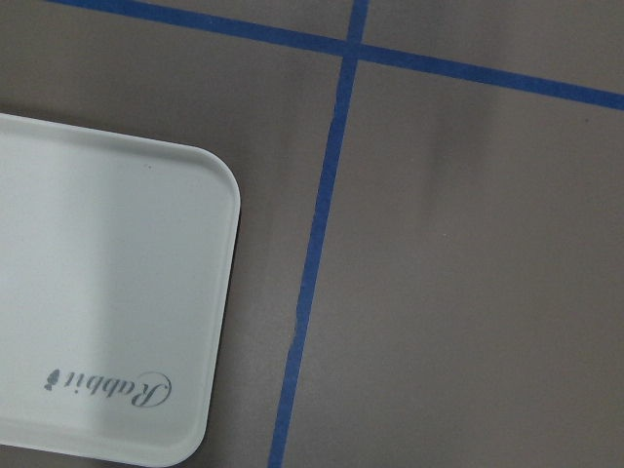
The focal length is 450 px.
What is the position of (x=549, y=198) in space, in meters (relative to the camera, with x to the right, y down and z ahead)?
(0.163, -0.023, 0.309)

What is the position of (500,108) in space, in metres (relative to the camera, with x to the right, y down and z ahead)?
(0.126, -0.083, 0.301)

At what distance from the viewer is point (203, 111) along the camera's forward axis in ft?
0.978

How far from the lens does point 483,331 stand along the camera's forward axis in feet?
1.051

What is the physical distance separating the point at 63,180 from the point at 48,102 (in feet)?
0.170

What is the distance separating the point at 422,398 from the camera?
32.6 centimetres

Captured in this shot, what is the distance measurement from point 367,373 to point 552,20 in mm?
270

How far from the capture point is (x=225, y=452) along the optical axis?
0.328 m

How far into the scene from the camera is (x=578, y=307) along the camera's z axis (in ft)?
1.047

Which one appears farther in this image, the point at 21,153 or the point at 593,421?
the point at 593,421

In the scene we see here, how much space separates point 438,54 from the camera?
0.296 m

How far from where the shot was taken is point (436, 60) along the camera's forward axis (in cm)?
29.6

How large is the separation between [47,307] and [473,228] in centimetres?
30.0

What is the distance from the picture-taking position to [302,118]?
0.300m

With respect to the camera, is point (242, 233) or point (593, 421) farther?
point (593, 421)

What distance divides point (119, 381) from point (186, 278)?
90mm

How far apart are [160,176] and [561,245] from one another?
0.279 metres

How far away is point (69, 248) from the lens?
0.306 metres

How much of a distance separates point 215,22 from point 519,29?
0.650 feet

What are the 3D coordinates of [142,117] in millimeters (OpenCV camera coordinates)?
(-112, -76, 298)
